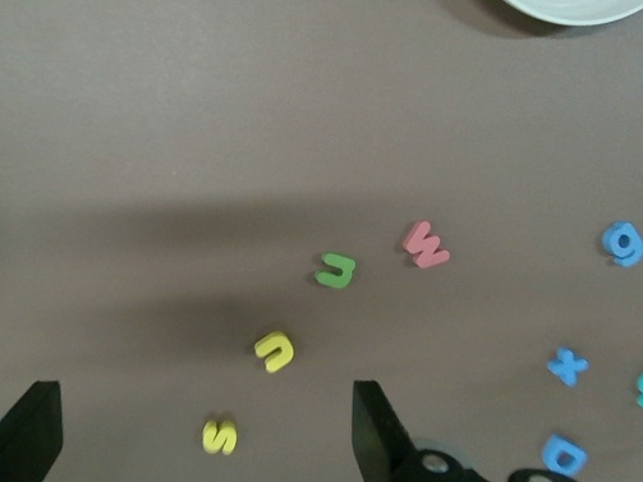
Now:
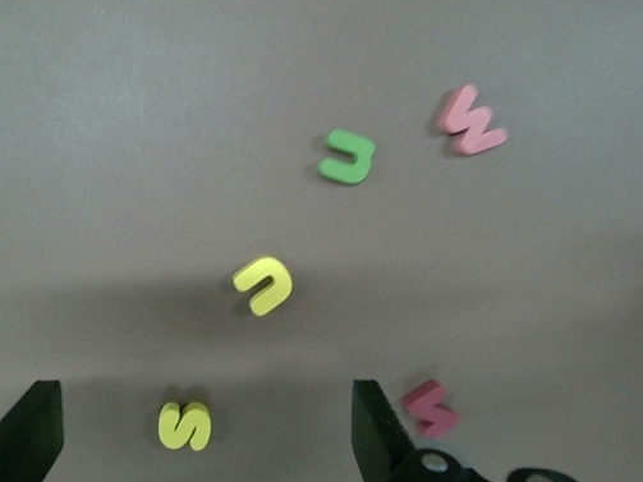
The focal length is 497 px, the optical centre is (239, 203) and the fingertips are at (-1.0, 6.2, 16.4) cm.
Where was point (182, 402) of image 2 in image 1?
[218, 421]
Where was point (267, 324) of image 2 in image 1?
[277, 376]
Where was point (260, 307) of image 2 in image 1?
[271, 366]
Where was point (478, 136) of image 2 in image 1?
[430, 255]
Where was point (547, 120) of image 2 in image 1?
[481, 244]
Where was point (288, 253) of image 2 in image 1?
[292, 330]
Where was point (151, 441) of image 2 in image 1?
[198, 446]
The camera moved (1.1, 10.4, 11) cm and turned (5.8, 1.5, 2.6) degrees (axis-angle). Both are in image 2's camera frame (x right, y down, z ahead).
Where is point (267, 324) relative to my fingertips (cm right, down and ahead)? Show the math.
In image 1: (277, 376)
Lens distortion: small
Without the rotation = (277, 376) rotated by (-5.8, -1.5, -2.6) degrees = (275, 433)
Disparity in y = 433 − 324 = 109 px
Pixels from centre = 433 − 203 = 230 px
Depth = (focal length × move down − pixels from centre × move ahead) ÷ disparity = (497 × 10.4 − 230 × 11) ÷ 109 = (5168.8 − 2530) ÷ 109 = 2638.8 ÷ 109 = 24.2 cm
Right of the camera = (x − centre x) × depth ÷ focal length = (267 − 239) × 24.2 ÷ 497 = 1.4 cm
Down from the camera = (y − centre y) × depth ÷ focal length = (324 − 203) × 24.2 ÷ 497 = 5.9 cm
Offset = (right, down, depth) − fingertips = (1.4, 5.9, 24.2) − (-1.0, 6.2, 16.4) = (2.4, -0.3, 7.8) cm
Between the fingers? no
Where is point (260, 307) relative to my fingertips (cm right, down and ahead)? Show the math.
In image 1: (271, 366)
Lens distortion: small
Without the rotation = (271, 366) rotated by (-5.8, -1.5, -2.6) degrees = (268, 422)
Disparity in y = 422 − 307 = 115 px
Pixels from centre = 422 − 203 = 219 px
Depth = (focal length × move down − pixels from centre × move ahead) ÷ disparity = (497 × 10.4 − 219 × 11) ÷ 115 = (5168.8 − 2409) ÷ 115 = 2759.8 ÷ 115 = 24.0 cm
Right of the camera = (x − centre x) × depth ÷ focal length = (260 − 239) × 24.0 ÷ 497 = 1.0 cm
Down from the camera = (y − centre y) × depth ÷ focal length = (307 − 203) × 24.0 ÷ 497 = 5.0 cm
Offset = (right, down, depth) − fingertips = (1.0, 5.0, 24.0) − (-1.0, 6.2, 16.4) = (2.0, -1.2, 7.6) cm
Between the fingers? no
